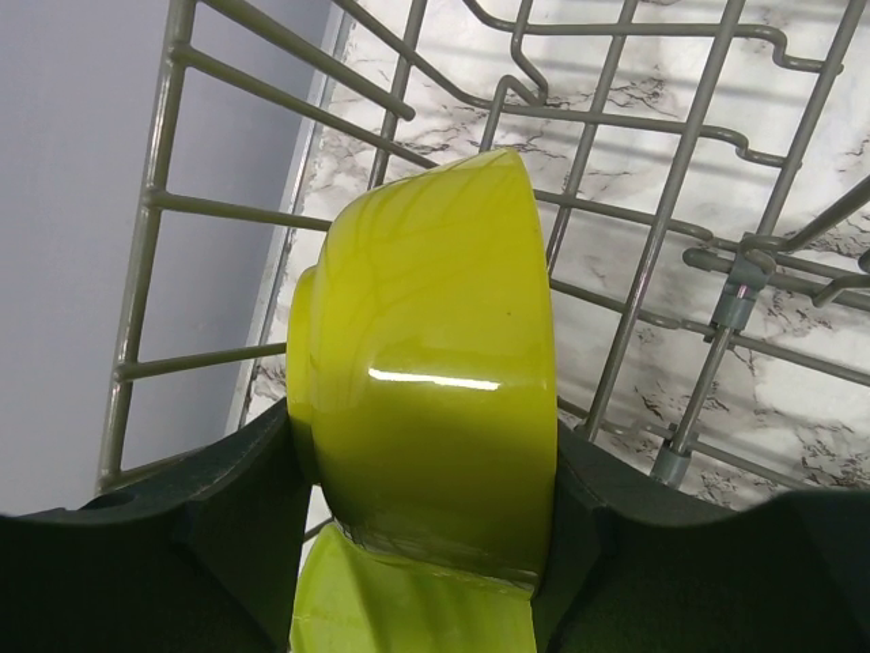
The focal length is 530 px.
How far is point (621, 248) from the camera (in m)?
0.23
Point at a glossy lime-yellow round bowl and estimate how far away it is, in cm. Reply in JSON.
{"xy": [422, 361], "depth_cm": 9.1}
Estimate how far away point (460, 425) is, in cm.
8.9
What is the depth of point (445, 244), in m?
0.10
